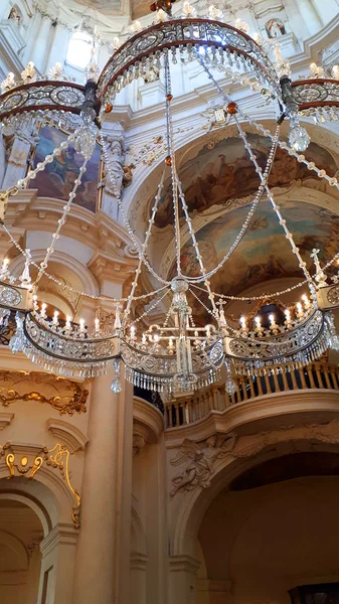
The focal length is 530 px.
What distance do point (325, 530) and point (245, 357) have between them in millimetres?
7599

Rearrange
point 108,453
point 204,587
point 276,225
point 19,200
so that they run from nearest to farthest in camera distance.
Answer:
point 108,453, point 19,200, point 204,587, point 276,225

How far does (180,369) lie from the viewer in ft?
16.9

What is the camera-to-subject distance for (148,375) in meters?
5.27

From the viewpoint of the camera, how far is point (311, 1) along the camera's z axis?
39.0 feet

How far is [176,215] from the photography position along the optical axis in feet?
19.4

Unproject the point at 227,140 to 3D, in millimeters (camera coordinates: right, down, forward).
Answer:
(1195, -3308, 10773)

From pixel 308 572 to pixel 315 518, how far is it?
104 cm

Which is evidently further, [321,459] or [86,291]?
[321,459]

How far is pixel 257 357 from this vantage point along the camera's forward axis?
206 inches

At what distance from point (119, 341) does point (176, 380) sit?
0.69 metres

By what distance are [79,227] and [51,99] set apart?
4.14 metres

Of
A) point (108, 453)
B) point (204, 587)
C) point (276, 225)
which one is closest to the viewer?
point (108, 453)

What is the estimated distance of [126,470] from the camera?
23.3 ft

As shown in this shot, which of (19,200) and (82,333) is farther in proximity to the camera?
(19,200)

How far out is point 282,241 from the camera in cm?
1288

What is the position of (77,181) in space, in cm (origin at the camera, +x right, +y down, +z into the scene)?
(-106, -139, 610)

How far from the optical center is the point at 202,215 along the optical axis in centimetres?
1191

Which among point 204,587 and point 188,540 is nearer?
point 188,540

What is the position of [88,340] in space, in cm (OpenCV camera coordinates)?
(-80, 38, 518)

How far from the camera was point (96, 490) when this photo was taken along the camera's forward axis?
666 cm

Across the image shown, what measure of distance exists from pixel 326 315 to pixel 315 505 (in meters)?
7.92

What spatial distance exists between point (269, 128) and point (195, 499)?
720 centimetres
